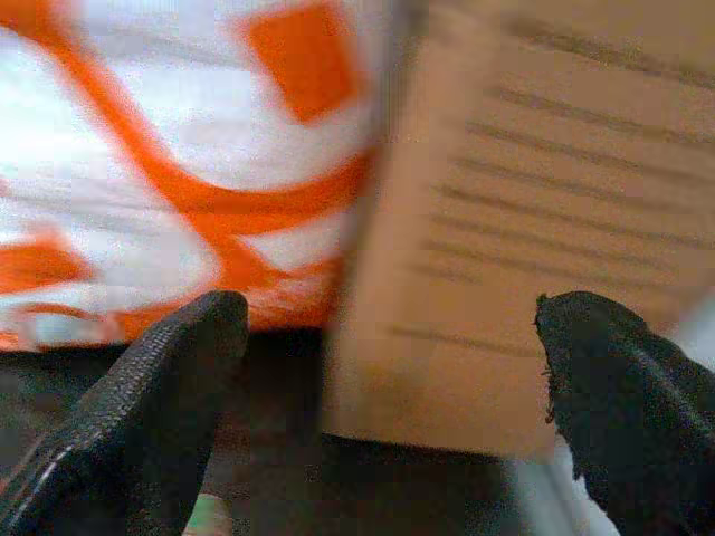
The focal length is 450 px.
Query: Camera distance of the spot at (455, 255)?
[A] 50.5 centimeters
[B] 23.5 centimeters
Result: B
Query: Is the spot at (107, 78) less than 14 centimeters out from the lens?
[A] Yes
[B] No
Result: B
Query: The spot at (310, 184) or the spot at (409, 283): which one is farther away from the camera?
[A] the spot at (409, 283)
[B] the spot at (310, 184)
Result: B
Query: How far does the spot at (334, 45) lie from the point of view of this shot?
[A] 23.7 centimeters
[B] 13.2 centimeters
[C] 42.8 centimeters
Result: A
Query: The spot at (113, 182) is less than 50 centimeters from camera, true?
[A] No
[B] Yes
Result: B
